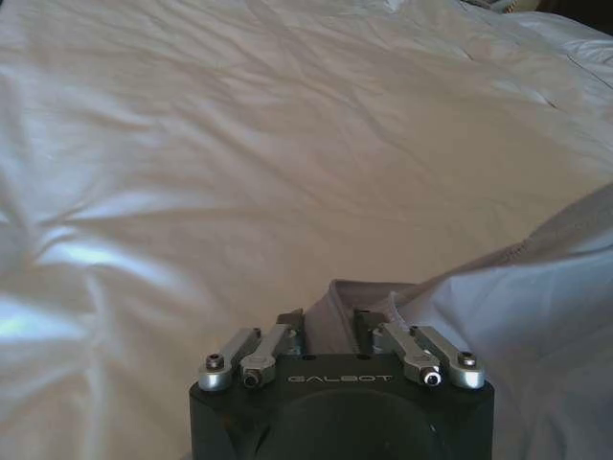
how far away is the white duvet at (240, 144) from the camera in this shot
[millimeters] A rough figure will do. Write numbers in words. four hundred fifteen millimetres
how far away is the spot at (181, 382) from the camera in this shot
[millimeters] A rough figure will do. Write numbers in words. two hundred twenty-seven millimetres
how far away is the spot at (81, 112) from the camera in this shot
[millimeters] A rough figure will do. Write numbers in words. three hundred eighty-three millimetres
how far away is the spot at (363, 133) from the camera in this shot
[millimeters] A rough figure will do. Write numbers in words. five hundred nine millimetres
